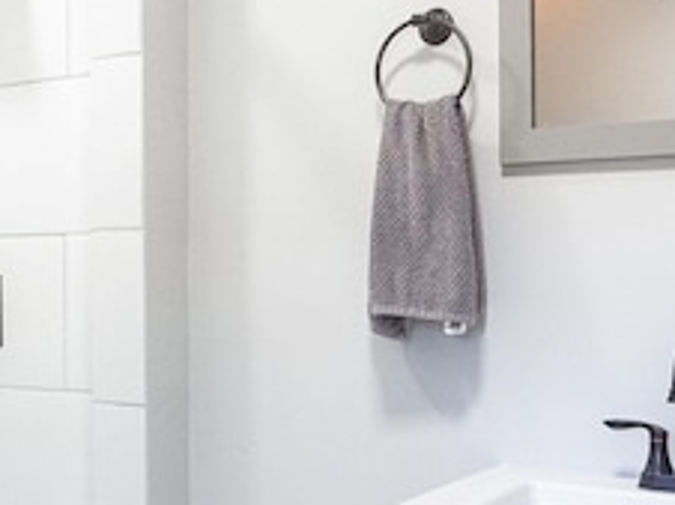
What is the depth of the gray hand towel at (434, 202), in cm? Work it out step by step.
Edges: (443, 96), (443, 331)
True size ≈ 37.7 cm
Size in pixels = 331 - 96 = 235 px
Focal length ≈ 1000 px
Distance = focal length × true size / size in pixels = 1000 × 37.7 / 235 = 160.4 cm
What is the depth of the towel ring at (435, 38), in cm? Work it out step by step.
Edges: (374, 58), (474, 58)
True size ≈ 16.4 cm
Size in pixels = 474 - 374 = 100 px
Distance = focal length × true size / size in pixels = 1000 × 16.4 / 100 = 164.0 cm
